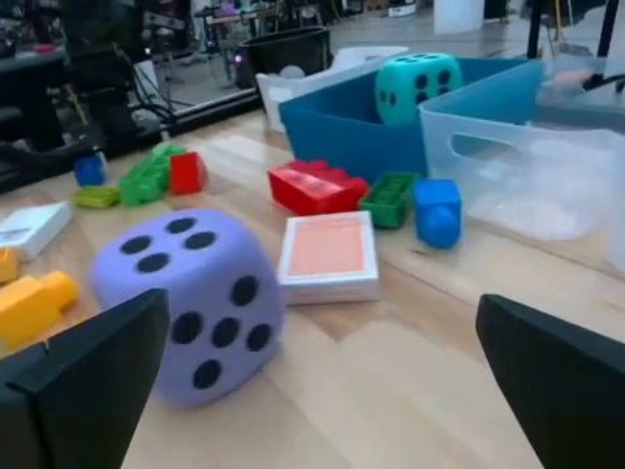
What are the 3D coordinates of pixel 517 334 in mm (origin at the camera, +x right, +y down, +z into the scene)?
(44, 22, 94)

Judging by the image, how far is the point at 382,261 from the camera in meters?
0.316

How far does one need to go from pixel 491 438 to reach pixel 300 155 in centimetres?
37.5

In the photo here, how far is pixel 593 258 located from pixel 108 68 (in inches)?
24.65

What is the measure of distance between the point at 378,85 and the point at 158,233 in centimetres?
42.3

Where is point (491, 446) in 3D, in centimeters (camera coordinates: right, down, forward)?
(7.7, 9.1, 18.7)

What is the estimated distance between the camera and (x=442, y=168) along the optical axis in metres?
0.358

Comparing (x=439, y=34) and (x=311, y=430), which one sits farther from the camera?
(x=439, y=34)

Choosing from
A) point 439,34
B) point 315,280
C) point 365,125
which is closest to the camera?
point 315,280

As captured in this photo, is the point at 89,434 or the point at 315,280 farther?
the point at 315,280

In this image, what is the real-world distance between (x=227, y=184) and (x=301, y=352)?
0.288 metres

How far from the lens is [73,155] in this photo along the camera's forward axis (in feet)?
2.023

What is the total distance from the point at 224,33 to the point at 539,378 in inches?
181.70

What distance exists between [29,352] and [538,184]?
12.61 inches

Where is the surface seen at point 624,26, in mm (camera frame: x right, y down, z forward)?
(2198, -1468, 3131)

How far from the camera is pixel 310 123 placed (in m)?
0.451

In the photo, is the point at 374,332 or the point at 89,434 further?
the point at 374,332

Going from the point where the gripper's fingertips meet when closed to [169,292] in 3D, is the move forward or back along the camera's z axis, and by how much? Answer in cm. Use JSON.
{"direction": "forward", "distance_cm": 7.6}

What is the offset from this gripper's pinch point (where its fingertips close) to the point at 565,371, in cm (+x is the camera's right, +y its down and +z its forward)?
(4.3, 0.6, -2.9)

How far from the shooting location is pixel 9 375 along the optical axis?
6.0 centimetres

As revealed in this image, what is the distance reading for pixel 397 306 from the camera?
0.271m

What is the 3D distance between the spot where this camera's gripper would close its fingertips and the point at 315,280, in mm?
165

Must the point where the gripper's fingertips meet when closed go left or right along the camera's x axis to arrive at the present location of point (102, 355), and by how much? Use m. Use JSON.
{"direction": "left", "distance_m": 0.041}

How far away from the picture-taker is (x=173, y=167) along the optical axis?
480mm

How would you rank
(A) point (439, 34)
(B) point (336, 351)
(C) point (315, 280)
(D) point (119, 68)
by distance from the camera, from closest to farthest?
(B) point (336, 351) → (C) point (315, 280) → (D) point (119, 68) → (A) point (439, 34)

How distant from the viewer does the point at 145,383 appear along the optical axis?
9.1 cm

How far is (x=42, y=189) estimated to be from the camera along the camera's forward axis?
22.45 inches
